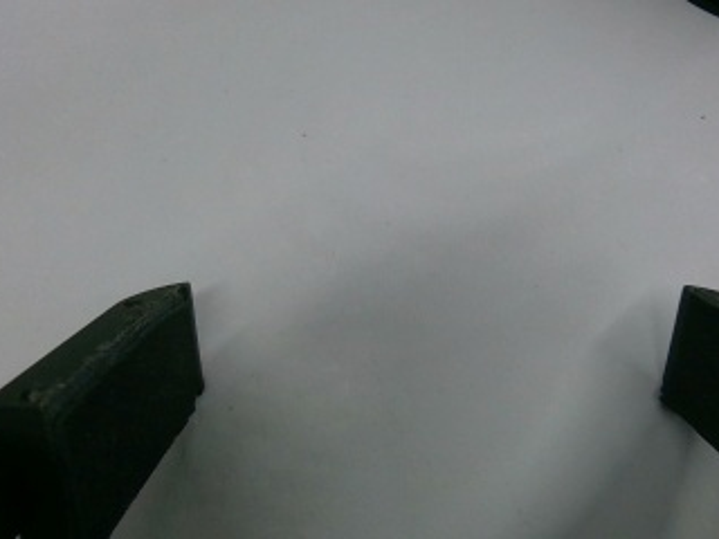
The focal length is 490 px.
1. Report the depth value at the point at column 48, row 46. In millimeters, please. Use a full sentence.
In camera coordinates, the point at column 48, row 46 has a depth of 149 millimeters.
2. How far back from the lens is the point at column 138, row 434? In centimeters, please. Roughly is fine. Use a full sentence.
The camera sees the point at column 138, row 434 at a depth of 7 centimeters.
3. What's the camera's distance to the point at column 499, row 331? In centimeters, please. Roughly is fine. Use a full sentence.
The range from the camera to the point at column 499, row 331 is 10 centimeters.
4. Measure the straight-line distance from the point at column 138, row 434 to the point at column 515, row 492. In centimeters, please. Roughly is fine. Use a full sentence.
The distance of the point at column 138, row 434 from the point at column 515, row 492 is about 7 centimeters.
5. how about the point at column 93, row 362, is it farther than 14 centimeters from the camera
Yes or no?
No.
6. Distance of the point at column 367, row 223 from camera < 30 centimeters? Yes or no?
Yes.
